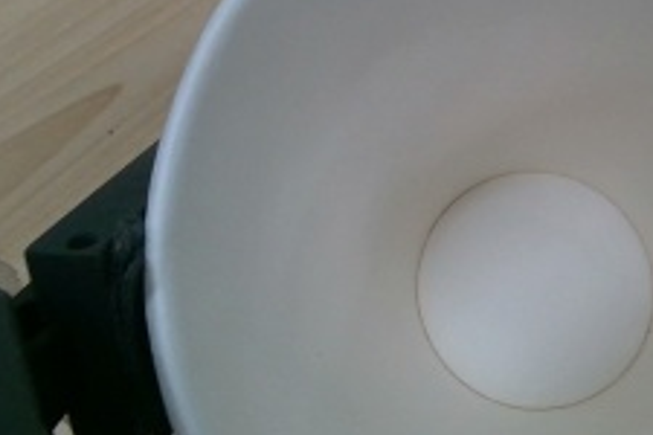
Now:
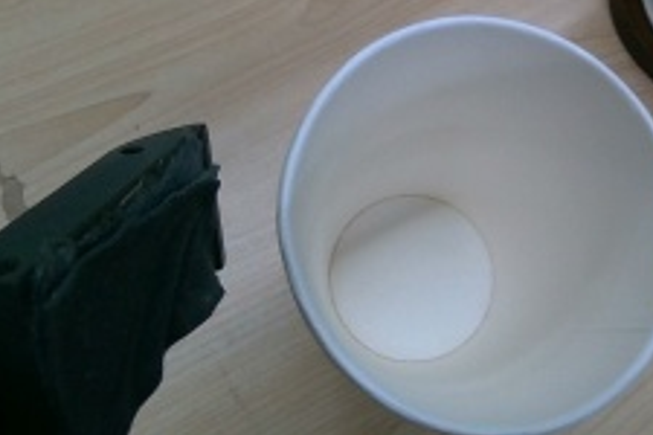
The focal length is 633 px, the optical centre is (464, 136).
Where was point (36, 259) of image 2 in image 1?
on the gripper
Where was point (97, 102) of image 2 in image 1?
[58, 110]
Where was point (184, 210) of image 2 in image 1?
on the gripper
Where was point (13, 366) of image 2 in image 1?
on the gripper
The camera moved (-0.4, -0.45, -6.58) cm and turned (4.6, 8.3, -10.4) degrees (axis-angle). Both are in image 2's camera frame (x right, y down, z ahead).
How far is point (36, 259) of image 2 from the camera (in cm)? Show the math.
In image 1: it moves with the camera, so can't triangulate
Depth ≈ 5.8 cm
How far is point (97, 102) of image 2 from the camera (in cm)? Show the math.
In image 1: (58, 110)
Lens distortion: small
Corrected for the turn = (58, 110) rotated by (-4.6, -8.3, 10.4) degrees = (-74, 71)
Parallax in x = -74 - 97 = -171 px
Pixels from centre = -74 - 464 = -538 px
Depth = (focal length * move right - pixels from centre * move ahead) / parallax = (633 * (-0.4) - (-538) * (-6.58)) / (-171) = (-253.2 - 3540.04) / (-171) = -3793.24 / (-171) = 22.2 cm
